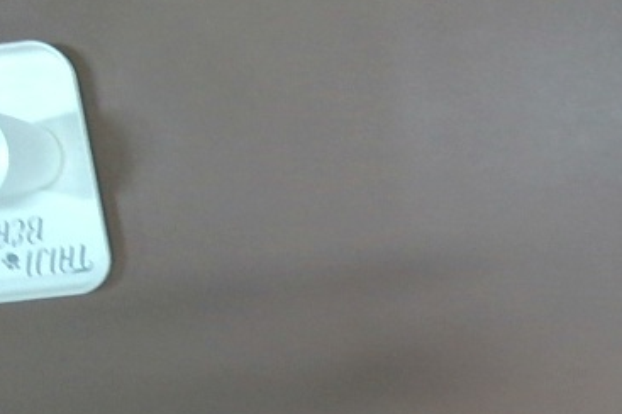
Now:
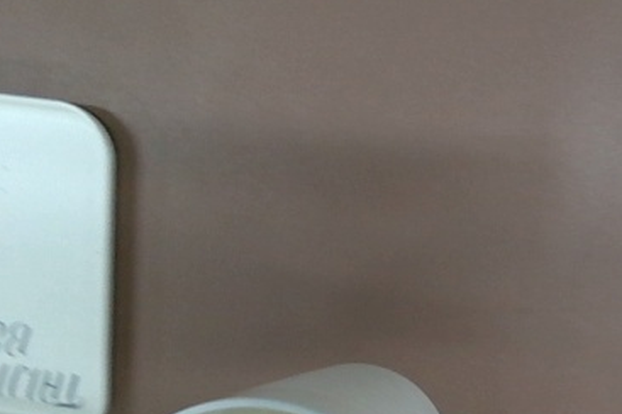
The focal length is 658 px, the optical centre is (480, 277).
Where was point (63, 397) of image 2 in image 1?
[77, 264]
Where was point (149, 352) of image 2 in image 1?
[132, 213]
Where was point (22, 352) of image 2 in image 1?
[40, 238]
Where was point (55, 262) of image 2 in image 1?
[49, 163]
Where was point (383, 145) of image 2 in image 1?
[261, 20]
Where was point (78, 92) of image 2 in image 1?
[40, 36]
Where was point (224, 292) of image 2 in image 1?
[176, 154]
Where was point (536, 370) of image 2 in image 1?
[405, 152]
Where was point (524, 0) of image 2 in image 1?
out of view
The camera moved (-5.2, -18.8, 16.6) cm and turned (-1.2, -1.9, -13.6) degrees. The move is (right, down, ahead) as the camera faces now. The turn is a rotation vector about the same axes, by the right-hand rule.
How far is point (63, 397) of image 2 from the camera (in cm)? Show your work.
Match in image 1: (77, 264)
Lens distortion: small
Corrected for the turn = (77, 264) rotated by (1.2, 1.9, 13.6) degrees = (121, 160)
Shift in y = 160 - 397 = -237 px
Pixels from centre = 160 - 277 = -117 px
Depth = (focal length * move down - pixels from centre * move ahead) / shift = (658 * (-18.8) - (-117) * 16.6) / (-237) = (-12370.4 - (-1942.2)) / (-237) = -10428.2 / (-237) = 44.0 cm
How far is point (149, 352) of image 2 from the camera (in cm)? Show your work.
Match in image 1: (132, 213)
Lens distortion: small
Corrected for the turn = (132, 213) rotated by (1.2, 1.9, 13.6) degrees = (184, 124)
Shift in y = 124 - 352 = -228 px
Pixels from centre = 124 - 277 = -153 px
Depth = (focal length * move down - pixels from centre * move ahead) / shift = (658 * (-18.8) - (-153) * 16.6) / (-228) = (-12370.4 - (-2539.8)) / (-228) = -9830.6 / (-228) = 43.1 cm
